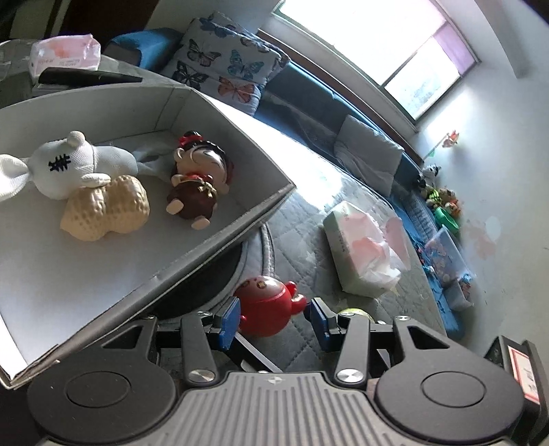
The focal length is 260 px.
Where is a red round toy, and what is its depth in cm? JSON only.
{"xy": [267, 302], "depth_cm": 17.5}
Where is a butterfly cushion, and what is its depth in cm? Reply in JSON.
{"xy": [216, 61], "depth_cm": 116.5}
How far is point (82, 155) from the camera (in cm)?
14.4
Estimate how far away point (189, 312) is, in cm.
19.0
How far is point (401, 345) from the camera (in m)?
0.072
